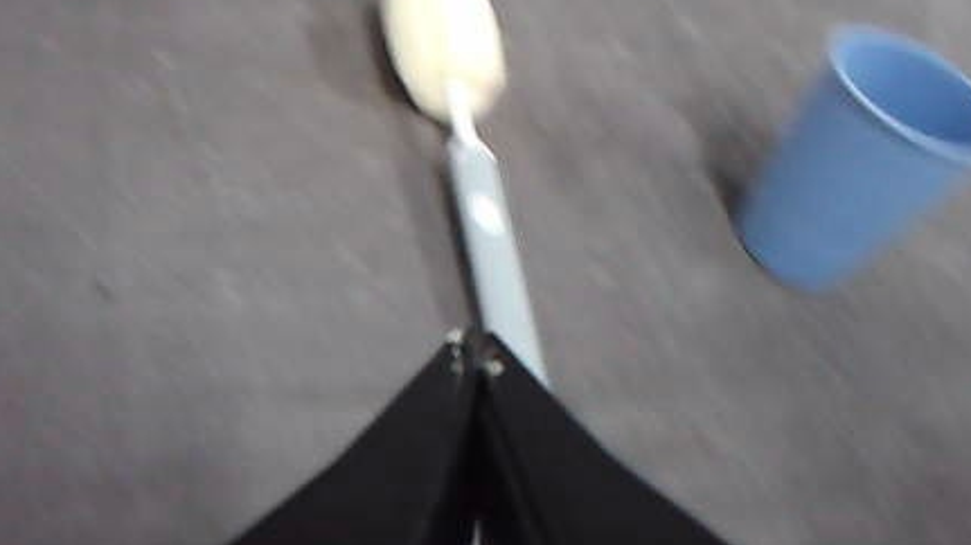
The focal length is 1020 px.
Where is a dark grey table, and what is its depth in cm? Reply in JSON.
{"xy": [30, 115], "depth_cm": 40.6}
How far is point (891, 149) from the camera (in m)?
0.424
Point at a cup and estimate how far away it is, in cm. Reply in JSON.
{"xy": [863, 156], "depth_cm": 43.3}
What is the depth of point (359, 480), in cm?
9.2
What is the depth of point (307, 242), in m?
0.408
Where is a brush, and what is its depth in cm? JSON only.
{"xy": [467, 149], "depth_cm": 45.3}
